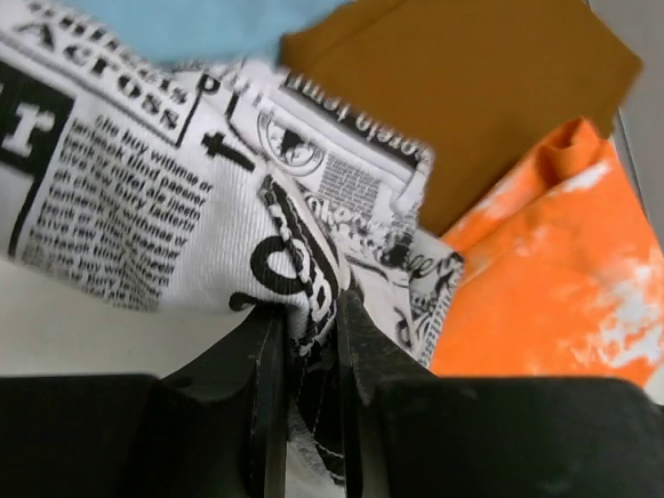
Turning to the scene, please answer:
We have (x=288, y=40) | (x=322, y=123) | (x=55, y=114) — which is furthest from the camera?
(x=288, y=40)

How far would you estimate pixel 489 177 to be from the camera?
0.346 m

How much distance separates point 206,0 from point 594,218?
30.2 centimetres

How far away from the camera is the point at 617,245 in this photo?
1.085 ft

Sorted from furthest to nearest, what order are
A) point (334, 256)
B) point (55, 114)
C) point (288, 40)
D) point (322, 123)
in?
point (288, 40) > point (322, 123) > point (334, 256) > point (55, 114)

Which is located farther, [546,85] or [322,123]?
[546,85]

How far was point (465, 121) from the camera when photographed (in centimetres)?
33.6

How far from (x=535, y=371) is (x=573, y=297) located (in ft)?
0.207

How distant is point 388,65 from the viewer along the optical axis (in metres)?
0.308

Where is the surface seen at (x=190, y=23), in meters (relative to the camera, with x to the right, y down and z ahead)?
(-0.087, -0.139, 0.274)

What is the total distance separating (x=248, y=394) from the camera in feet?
0.213

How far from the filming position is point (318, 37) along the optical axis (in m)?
0.290

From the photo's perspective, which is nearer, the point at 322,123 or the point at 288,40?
the point at 322,123

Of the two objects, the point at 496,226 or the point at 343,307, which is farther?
the point at 496,226

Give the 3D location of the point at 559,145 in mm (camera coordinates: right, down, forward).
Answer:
(168, -76, 326)

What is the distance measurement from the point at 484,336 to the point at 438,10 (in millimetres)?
239

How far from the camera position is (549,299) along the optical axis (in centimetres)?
32.8

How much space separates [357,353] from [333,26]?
0.263 m

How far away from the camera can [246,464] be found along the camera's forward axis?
6.4 centimetres

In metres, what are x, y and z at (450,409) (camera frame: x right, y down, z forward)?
(0.009, 0.012, 0.032)

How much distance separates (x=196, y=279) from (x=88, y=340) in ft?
0.611

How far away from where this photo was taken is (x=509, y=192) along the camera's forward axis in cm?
31.7

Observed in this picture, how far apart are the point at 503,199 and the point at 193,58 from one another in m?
0.228
